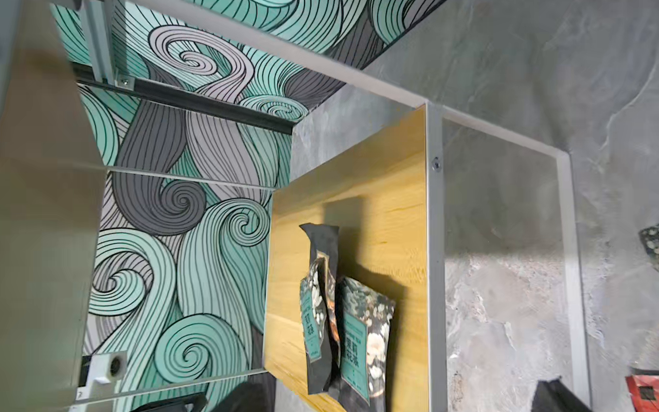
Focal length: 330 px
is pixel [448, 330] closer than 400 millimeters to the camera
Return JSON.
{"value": true}
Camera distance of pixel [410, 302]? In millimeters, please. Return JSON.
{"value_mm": 176}
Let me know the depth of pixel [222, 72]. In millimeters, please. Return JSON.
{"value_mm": 742}
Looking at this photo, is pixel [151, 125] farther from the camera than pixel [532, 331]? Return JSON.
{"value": true}
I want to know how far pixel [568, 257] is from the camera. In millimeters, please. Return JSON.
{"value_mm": 235}
